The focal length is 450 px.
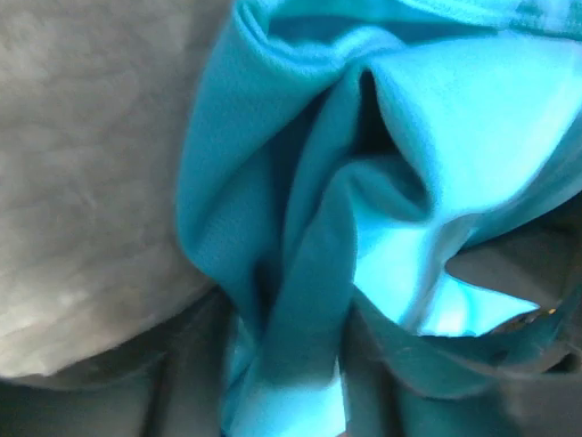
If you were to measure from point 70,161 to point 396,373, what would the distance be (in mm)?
76

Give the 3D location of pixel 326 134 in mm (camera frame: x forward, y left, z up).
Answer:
(102, -8, 19)

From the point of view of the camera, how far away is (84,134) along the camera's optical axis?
0.092m

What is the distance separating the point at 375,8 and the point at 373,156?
3.5cm

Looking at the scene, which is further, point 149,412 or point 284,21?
point 284,21

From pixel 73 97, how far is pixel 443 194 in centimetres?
7.7

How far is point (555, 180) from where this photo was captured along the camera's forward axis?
0.169m

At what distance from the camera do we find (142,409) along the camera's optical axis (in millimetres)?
63

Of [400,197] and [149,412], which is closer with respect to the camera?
[149,412]

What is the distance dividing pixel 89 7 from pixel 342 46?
0.049 m

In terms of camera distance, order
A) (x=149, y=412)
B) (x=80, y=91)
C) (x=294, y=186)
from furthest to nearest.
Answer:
(x=294, y=186), (x=80, y=91), (x=149, y=412)

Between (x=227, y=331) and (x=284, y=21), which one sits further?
(x=227, y=331)

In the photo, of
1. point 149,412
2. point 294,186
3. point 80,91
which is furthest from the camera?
point 294,186

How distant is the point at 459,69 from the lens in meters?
0.102

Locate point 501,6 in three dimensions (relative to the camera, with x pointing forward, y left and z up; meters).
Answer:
(0.133, -0.063, 0.063)

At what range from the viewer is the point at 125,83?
90 mm

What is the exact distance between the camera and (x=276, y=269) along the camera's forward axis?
12.5cm

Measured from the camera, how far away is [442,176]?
94 millimetres

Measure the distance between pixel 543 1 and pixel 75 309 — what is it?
17.3cm

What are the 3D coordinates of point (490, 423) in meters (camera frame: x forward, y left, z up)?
(0.033, -0.015, -0.016)

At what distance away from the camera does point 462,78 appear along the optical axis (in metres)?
0.102

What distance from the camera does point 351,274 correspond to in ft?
0.352

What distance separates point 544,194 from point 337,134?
0.119m
